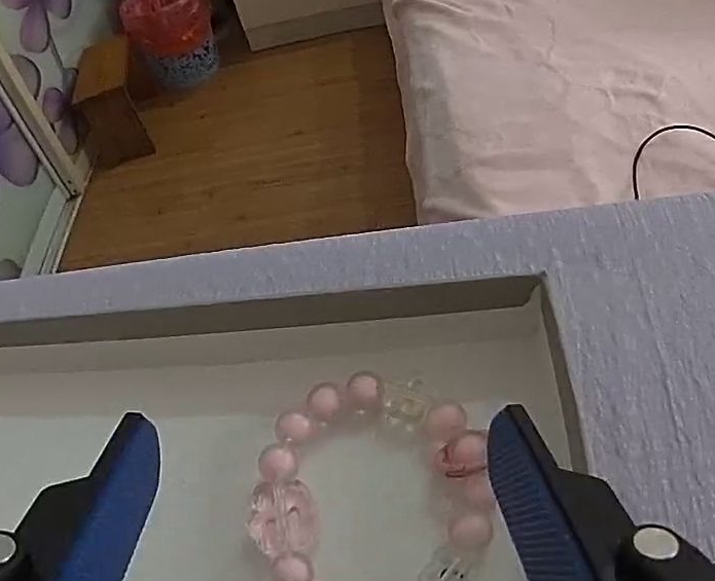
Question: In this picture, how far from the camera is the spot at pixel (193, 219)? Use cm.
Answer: 142.2cm

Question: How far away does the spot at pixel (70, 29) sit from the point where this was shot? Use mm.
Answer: 1562mm

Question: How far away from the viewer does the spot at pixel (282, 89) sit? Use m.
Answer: 1.666m

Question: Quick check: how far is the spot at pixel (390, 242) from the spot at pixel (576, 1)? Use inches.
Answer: 33.7in

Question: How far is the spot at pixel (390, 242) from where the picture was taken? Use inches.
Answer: 10.3in

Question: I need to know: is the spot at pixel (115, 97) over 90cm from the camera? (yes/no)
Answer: yes

